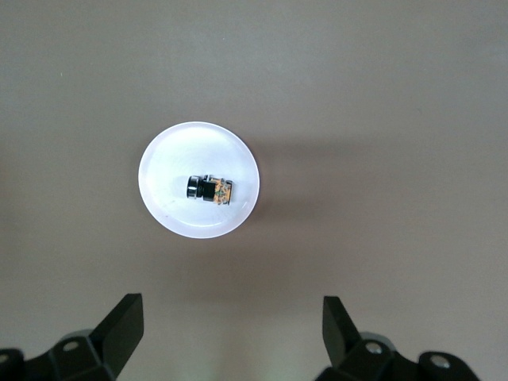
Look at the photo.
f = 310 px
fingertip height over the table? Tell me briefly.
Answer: The drop is 33.4 centimetres.
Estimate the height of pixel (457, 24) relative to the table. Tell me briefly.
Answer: It's 0.0 centimetres up.
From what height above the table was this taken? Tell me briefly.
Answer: It's 47.6 centimetres up.
